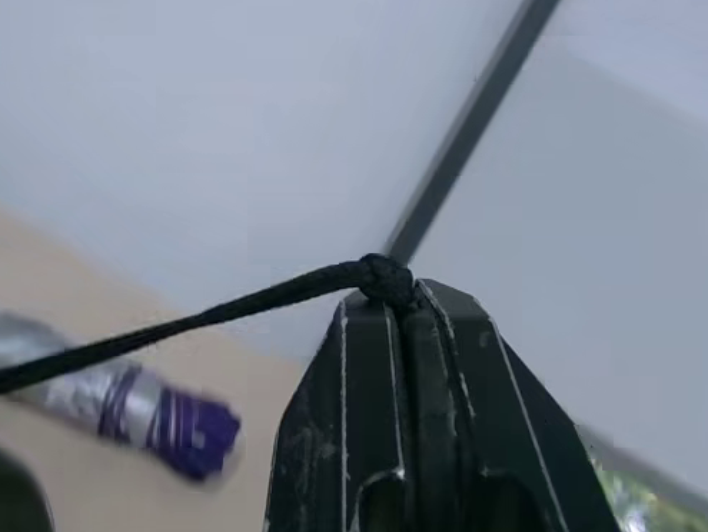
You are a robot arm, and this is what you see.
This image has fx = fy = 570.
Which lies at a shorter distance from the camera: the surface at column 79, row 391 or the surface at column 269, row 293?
surface at column 269, row 293

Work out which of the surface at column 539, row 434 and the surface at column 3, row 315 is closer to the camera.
surface at column 539, row 434

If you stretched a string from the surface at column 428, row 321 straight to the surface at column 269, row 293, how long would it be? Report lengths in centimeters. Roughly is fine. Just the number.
4

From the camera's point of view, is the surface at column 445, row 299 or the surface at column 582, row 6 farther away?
surface at column 582, row 6

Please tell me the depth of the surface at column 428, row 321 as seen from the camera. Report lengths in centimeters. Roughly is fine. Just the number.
8

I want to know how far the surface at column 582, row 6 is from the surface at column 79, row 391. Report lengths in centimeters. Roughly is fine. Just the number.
65

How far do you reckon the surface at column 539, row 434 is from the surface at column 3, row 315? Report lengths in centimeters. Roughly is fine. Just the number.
38

